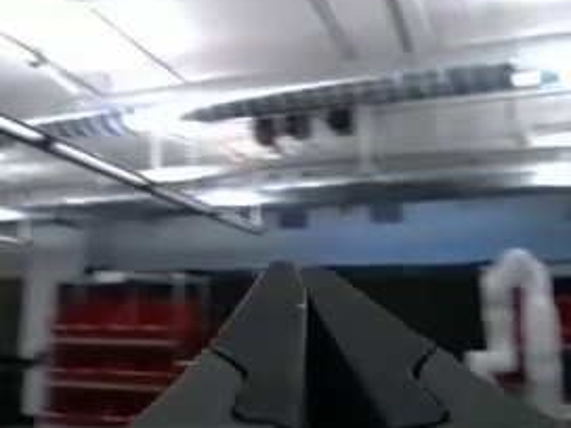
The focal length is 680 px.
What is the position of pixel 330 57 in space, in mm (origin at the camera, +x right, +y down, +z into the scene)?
(268, -954, 4133)

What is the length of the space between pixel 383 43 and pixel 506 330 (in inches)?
80.39

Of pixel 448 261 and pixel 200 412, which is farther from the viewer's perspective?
pixel 448 261

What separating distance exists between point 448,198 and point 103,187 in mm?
2628

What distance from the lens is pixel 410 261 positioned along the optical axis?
5.047m

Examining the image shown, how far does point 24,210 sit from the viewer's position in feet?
17.117

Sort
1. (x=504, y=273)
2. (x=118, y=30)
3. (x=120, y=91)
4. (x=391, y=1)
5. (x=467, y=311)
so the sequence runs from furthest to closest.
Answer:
(x=467, y=311) → (x=120, y=91) → (x=118, y=30) → (x=391, y=1) → (x=504, y=273)

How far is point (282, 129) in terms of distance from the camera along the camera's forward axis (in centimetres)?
489.2

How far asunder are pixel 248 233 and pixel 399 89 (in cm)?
179.0

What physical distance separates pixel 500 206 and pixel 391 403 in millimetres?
5197

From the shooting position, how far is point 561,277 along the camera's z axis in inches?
184.33

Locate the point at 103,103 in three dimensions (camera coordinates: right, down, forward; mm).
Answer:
(-1246, -754, 4550)

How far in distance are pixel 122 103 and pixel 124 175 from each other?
2.289ft

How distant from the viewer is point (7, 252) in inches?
202.99

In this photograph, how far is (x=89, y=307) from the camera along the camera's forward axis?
5.209 m

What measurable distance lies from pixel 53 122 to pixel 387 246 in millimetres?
2564

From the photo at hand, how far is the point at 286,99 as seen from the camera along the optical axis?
4.337m

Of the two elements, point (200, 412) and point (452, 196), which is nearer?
point (200, 412)

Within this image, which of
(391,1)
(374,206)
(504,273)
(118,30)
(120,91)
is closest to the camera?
(504,273)

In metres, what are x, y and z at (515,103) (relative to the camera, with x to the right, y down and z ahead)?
(1.456, -0.706, 4.406)

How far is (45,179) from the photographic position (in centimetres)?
525.7

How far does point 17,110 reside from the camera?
15.554 ft
